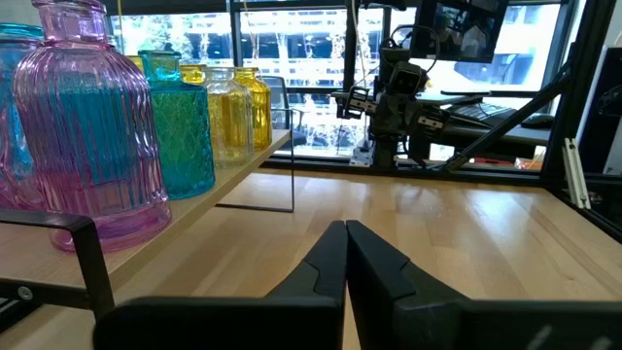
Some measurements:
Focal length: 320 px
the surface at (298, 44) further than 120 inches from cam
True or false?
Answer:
false
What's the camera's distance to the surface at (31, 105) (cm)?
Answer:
19 centimeters or so.
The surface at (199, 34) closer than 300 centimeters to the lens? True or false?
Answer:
true
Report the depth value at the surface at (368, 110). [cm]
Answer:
It's about 57 centimeters away.
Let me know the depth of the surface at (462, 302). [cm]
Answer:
I'd say 4 centimeters.
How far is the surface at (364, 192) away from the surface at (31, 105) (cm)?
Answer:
approx 54 centimeters
